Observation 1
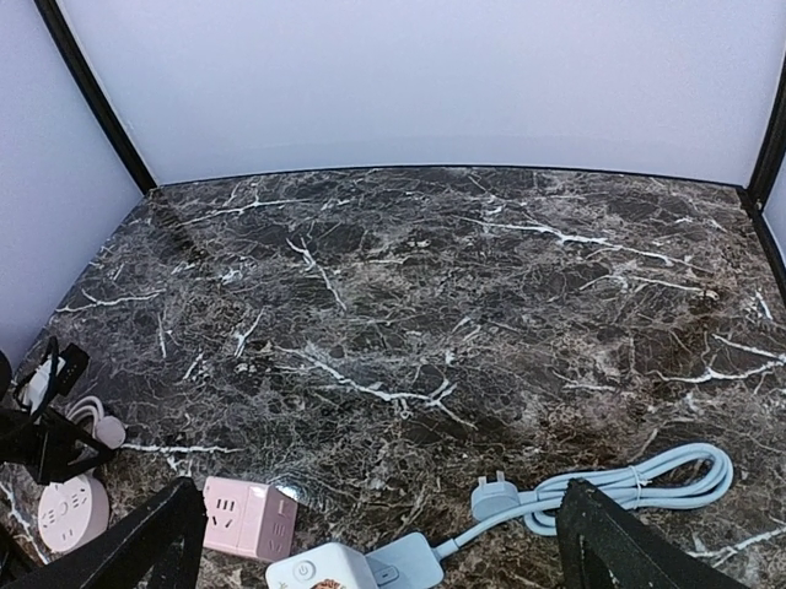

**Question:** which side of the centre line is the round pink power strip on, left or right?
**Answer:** Left

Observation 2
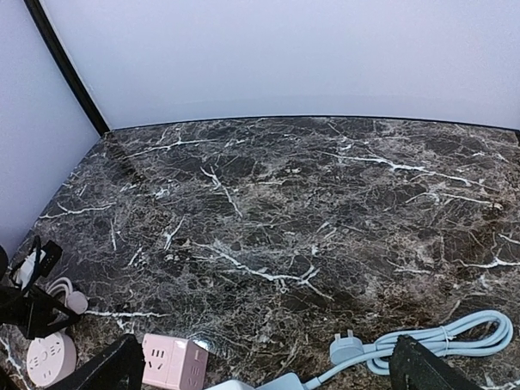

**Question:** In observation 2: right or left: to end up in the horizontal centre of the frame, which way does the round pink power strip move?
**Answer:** Right

